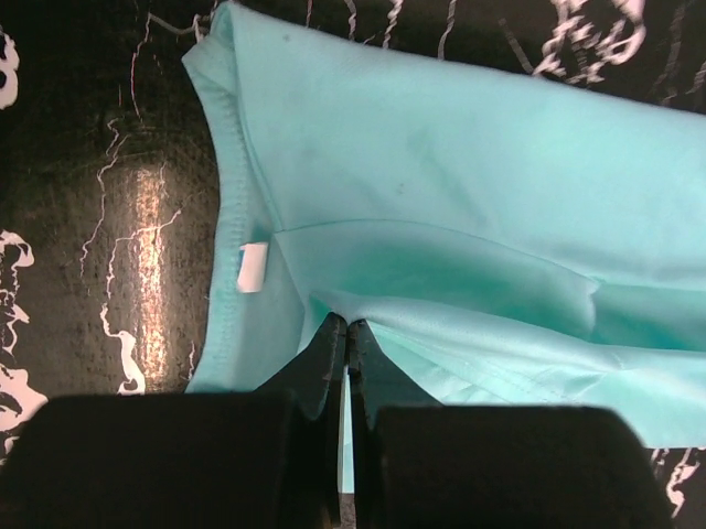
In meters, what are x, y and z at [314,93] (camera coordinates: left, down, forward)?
(0.018, -0.077, 0.189)

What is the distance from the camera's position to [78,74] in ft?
0.567

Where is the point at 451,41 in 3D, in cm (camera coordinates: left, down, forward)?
(-4.5, -10.7, 20.0)

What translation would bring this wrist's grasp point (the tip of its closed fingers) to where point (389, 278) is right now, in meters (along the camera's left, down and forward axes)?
(-0.020, -0.014, 0.073)

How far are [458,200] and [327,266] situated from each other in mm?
75

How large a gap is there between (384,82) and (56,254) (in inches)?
6.58

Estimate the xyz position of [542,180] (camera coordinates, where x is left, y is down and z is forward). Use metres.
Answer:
(-0.100, -0.047, 0.228)

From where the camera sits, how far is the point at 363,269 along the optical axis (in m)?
0.218

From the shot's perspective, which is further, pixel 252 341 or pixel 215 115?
pixel 252 341

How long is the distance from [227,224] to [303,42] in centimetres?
8.7

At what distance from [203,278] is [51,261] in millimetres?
67

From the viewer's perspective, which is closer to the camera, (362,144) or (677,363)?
(362,144)

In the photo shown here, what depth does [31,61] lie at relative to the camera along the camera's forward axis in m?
0.168

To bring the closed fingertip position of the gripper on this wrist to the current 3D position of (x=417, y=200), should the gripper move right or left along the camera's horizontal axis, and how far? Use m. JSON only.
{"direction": "right", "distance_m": 0.033}

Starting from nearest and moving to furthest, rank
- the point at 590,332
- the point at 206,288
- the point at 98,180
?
the point at 98,180 → the point at 206,288 → the point at 590,332

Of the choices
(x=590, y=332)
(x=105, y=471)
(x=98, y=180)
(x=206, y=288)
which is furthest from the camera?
(x=590, y=332)

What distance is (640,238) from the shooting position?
0.252 metres

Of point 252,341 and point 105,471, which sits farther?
point 252,341

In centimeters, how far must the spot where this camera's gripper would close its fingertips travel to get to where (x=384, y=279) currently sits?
7.5

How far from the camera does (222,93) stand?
0.608 ft

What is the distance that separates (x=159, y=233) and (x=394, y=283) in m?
0.117

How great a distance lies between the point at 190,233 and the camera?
0.203 meters

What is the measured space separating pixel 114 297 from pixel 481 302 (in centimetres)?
18.7

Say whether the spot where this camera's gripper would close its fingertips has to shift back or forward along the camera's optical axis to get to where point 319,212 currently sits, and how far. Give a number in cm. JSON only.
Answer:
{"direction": "forward", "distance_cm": 5.9}

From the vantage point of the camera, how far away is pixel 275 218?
207 millimetres

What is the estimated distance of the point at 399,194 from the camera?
213 millimetres

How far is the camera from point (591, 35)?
214 mm
